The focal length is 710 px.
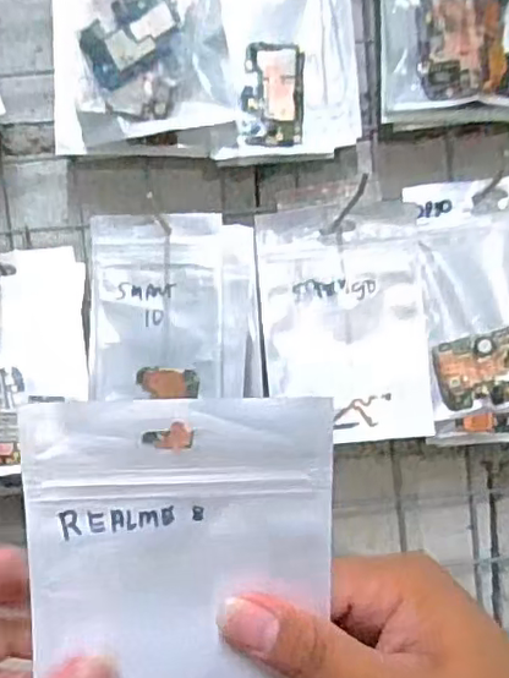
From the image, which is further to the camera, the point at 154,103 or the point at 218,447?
the point at 154,103

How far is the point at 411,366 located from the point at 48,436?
11.80 inches

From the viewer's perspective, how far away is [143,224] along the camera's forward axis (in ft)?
1.444

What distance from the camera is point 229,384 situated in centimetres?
45.0

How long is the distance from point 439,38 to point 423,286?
15.9cm

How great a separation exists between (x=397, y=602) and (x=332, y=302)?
0.256 m

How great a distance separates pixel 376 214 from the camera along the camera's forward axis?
1.569 ft

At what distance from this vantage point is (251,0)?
481mm

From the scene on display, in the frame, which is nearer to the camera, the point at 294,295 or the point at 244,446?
the point at 244,446

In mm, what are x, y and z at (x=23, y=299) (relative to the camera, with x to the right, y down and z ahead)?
(-161, -27, 487)

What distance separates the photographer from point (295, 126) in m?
0.485

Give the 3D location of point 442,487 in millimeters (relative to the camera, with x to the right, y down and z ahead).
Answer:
(144, 115, 544)

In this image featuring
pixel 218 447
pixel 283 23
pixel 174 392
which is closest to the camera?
pixel 218 447

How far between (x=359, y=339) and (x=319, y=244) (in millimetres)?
68

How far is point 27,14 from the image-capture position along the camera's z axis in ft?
1.730

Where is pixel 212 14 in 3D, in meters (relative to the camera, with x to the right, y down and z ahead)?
(-0.027, -0.199, 0.455)

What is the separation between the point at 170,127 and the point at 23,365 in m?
0.187

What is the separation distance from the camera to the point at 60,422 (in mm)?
231

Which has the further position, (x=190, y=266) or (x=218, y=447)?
(x=190, y=266)

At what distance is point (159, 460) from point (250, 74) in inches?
12.79

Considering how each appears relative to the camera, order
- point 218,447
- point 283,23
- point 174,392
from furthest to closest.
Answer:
point 283,23
point 174,392
point 218,447

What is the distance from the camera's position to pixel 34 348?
0.484 m

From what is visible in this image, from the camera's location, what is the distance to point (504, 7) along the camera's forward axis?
1.611 ft
